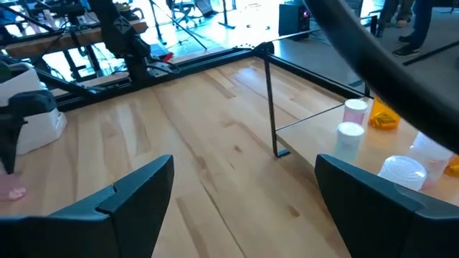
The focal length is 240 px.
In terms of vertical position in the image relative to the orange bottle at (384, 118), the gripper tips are further down.
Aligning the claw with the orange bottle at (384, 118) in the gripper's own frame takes 0.219m to the right and 0.049m down.
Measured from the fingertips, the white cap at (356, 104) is 0.245m away.
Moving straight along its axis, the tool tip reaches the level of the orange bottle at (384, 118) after 0.233m.
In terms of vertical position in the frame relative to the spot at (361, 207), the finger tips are further up.
